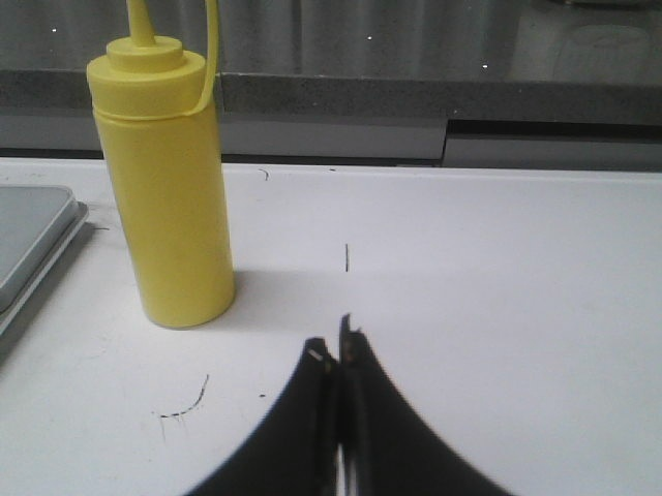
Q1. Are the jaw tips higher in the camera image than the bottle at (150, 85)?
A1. No.

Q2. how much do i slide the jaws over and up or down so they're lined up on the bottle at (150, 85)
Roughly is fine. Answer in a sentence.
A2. The planar move that aligns the end effector with the bottle at (150, 85) is 9 cm left and 5 cm up.

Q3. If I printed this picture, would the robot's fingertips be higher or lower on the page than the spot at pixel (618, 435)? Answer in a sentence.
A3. In the picture, the robot's fingertips appear higher than the spot at pixel (618, 435).

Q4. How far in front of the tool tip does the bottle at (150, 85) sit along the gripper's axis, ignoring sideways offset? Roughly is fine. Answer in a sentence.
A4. In the pointing direction, the distance still to close between the jaws and the bottle at (150, 85) is 15 cm.

